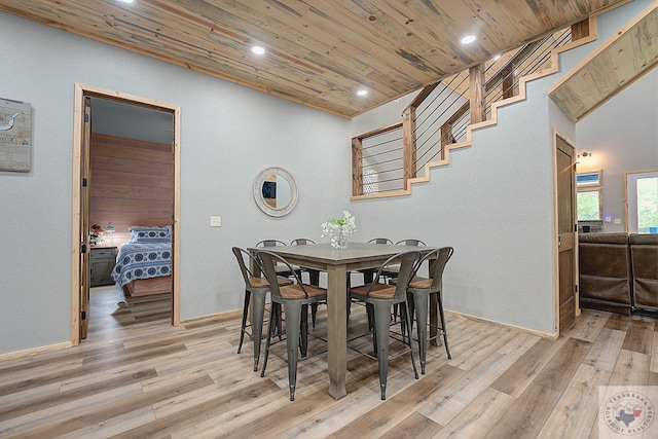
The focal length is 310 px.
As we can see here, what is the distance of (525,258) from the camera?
10.4 ft

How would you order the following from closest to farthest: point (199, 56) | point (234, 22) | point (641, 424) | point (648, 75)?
1. point (641, 424)
2. point (234, 22)
3. point (199, 56)
4. point (648, 75)

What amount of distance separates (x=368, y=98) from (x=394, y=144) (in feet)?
6.91

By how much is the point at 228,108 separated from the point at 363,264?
2.88 m

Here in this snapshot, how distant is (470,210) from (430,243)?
2.22 feet

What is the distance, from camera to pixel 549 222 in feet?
9.88

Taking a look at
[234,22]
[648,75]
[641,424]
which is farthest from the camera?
[648,75]

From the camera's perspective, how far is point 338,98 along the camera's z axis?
4547 mm

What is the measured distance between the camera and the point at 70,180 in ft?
9.44

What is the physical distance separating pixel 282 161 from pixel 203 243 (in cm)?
159

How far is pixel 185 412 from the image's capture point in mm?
1836

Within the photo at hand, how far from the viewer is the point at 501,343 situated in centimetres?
286

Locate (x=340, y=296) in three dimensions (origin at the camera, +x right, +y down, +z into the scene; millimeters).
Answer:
(77, 501, 1993)

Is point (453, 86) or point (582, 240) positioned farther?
point (453, 86)

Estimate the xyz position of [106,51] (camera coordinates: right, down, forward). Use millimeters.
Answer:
(-2242, -1688, 3088)

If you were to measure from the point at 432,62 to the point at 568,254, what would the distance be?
2.68 meters

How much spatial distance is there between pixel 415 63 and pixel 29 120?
12.7 ft

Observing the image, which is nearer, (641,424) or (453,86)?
(641,424)

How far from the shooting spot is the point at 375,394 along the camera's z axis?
6.67ft

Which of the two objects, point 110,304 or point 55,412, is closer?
point 55,412

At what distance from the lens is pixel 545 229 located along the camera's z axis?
3.04m

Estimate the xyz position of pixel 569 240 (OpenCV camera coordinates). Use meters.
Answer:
(2.74, 0.23, 3.50)

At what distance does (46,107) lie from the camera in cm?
279
